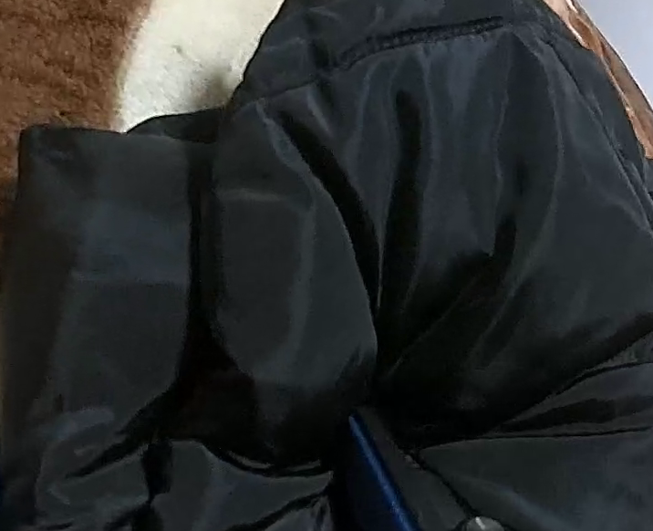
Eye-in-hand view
Prompt: For this image, determine the depth of the black jacket @ [417, 242]. (in centimeters)
Response: 10.9

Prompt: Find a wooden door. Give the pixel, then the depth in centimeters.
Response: Not visible.

Prompt: Tell me how far into the scene the spot at [572, 453] sits, measured from the camera. (in centimeters)
Response: 10.8

Prompt: How far from the camera would you say the spot at [497, 321] is in centimeters?
Response: 11.4

